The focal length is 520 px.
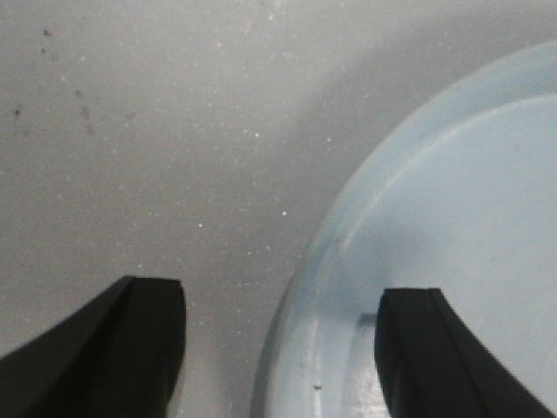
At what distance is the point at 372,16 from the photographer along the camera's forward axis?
138 millimetres

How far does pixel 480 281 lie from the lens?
0.142m

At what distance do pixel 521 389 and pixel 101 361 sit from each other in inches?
2.63

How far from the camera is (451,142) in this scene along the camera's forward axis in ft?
0.460

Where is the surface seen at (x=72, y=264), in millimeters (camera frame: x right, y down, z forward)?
(-51, 14, 131)

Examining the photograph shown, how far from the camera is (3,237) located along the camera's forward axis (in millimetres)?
129

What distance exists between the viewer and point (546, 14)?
0.142 meters

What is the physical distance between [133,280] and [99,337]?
0.022 meters

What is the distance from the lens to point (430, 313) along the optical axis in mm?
105

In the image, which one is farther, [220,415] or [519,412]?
[220,415]

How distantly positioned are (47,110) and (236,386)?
83 millimetres

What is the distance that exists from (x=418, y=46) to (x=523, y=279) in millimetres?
69

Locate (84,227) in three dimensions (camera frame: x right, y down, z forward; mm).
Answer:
(-48, 4, 131)

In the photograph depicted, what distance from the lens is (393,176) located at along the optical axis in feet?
0.456

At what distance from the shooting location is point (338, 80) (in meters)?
0.137

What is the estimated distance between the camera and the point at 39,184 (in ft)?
0.426

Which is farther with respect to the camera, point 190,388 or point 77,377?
point 190,388

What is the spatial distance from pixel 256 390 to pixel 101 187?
0.065m

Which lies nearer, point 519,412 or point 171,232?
point 519,412

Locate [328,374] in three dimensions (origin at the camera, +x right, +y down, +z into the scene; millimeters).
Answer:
(13, 43, 138)

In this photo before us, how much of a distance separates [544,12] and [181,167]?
0.352 feet
